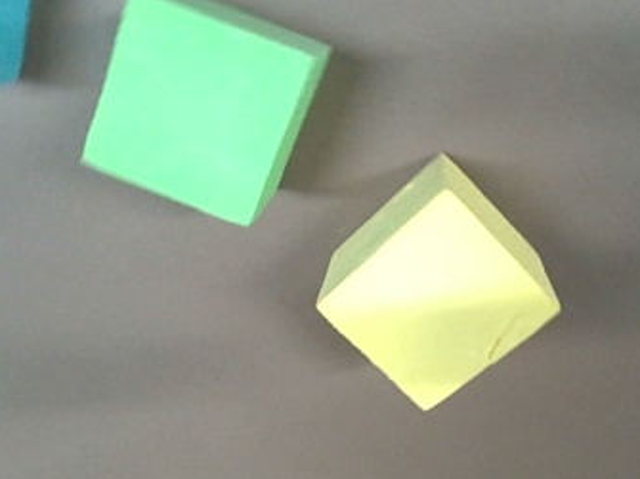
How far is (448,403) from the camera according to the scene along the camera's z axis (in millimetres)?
332

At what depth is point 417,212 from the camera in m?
0.249

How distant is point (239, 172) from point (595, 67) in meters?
0.143

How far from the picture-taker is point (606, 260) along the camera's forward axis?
1.000ft

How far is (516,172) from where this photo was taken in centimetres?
29.8

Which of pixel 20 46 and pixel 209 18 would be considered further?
pixel 20 46

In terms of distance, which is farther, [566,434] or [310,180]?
[566,434]

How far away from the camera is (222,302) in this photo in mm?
328

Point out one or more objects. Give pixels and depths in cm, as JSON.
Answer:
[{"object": "yellow block", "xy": [438, 310], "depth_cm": 25.6}]

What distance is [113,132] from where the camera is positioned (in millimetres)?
248

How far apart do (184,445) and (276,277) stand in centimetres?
9.9

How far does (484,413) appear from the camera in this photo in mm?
332

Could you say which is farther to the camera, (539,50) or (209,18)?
(539,50)

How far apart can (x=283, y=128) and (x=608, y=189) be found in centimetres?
14.0

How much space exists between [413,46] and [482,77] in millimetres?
29

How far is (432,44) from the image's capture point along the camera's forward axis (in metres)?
0.287

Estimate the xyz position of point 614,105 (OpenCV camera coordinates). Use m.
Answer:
(0.115, -0.052, 0.286)

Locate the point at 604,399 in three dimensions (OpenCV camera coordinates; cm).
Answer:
(12.9, 7.3, 32.4)
